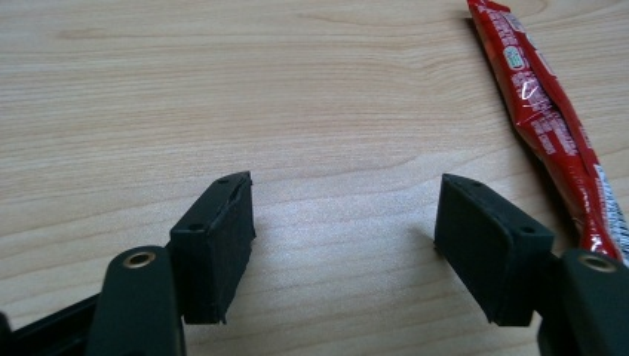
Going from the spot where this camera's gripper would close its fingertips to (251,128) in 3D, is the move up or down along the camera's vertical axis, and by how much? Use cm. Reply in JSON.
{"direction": "up", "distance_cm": 2.8}

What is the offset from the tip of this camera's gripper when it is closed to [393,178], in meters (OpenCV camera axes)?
(0.020, -0.007, 0.006)

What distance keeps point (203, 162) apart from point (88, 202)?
4.1 centimetres

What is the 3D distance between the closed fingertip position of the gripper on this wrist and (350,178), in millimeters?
10

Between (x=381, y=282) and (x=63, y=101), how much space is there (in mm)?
147

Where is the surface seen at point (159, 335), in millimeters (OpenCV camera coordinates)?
(-23, 23, 47)

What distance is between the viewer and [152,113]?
0.436 ft

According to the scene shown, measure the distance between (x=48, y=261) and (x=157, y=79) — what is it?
0.083 metres

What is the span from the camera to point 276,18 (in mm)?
167

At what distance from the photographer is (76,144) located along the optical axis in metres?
0.124

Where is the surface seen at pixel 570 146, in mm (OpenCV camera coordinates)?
(88, -11, 110)

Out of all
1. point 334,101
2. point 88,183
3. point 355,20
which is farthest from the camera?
point 355,20

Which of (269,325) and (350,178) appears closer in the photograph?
(269,325)

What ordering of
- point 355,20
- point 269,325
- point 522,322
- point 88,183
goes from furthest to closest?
point 355,20 > point 88,183 > point 269,325 > point 522,322

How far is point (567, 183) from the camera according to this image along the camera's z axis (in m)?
0.106

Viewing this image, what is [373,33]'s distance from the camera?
163 millimetres

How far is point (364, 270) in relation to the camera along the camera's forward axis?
4.05 inches

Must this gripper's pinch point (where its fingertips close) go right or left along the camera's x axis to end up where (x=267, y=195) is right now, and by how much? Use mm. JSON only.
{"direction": "left", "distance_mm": 26}

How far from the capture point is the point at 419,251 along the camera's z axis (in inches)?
4.19

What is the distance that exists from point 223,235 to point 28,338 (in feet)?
0.123

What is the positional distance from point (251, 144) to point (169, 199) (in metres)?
0.036

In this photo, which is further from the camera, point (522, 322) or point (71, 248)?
point (71, 248)

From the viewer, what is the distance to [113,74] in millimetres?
144

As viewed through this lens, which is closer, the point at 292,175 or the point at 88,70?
the point at 292,175

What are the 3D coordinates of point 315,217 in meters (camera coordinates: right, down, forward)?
(0.000, 0.013, 0.112)

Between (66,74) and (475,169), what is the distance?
179 millimetres

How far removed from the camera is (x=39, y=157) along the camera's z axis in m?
0.121
